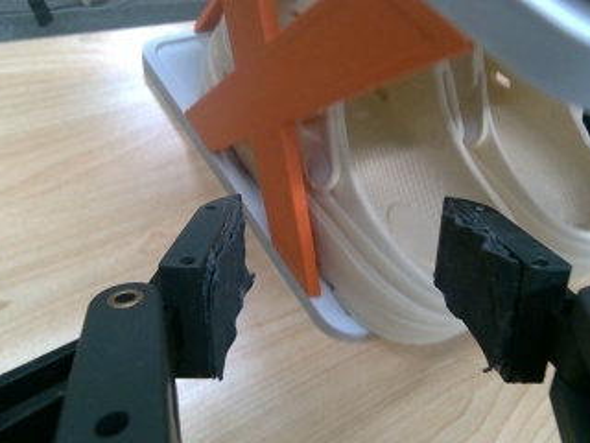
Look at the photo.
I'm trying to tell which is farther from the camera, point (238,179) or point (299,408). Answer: Point (238,179).
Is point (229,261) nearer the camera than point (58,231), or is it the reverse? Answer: Point (229,261).
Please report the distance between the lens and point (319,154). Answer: About 183 millimetres.
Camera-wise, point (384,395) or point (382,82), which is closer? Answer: Point (382,82).
